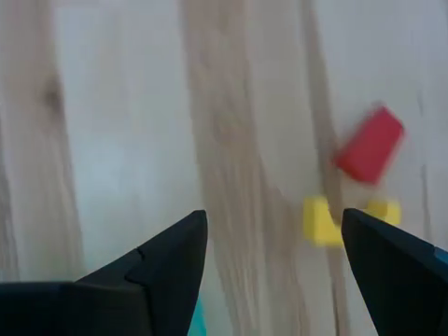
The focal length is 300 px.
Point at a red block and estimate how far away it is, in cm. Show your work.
Pixel: (362, 159)
Opposite edges: (357, 133), (390, 161)
Apparent size = √((390 − 357)² + (161 − 133)²) = 43 px
True size ≈ 3.1 cm
Distance = focal length × true size / apparent size = 300 × 3.1 / 43 = 21.6 cm
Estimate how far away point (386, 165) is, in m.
0.22
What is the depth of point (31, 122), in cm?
20.8
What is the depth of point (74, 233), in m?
0.21
